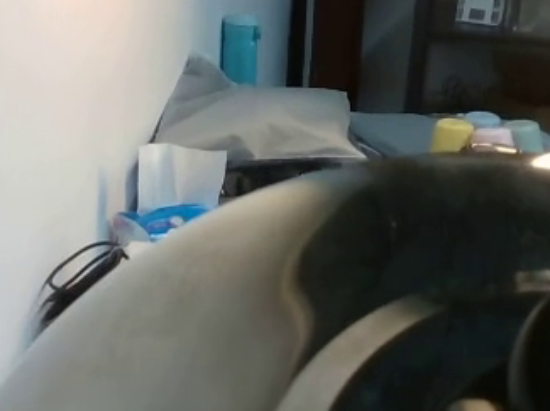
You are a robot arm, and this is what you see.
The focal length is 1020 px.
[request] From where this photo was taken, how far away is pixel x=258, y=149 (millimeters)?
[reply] 1631 millimeters
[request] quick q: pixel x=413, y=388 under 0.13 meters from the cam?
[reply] no
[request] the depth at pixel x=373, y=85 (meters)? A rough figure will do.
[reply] 3.42 meters
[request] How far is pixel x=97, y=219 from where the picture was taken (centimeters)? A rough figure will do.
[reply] 121 centimeters
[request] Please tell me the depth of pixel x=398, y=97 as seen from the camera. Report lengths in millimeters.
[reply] 3398 millimeters
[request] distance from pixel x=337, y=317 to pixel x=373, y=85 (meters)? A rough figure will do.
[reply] 3.26 meters
